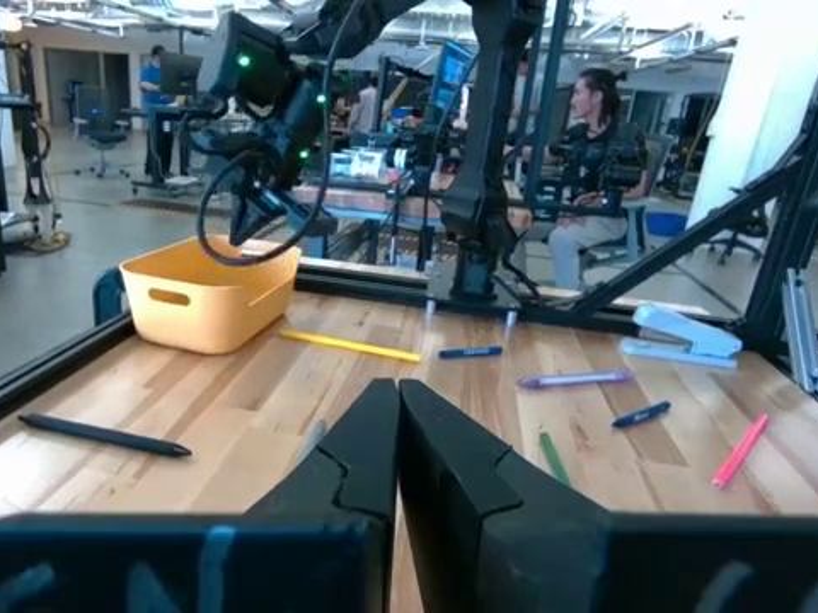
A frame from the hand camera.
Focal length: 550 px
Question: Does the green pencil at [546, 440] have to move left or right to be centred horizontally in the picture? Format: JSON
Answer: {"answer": "left"}

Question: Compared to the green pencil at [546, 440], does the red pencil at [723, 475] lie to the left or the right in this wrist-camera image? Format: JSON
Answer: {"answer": "right"}

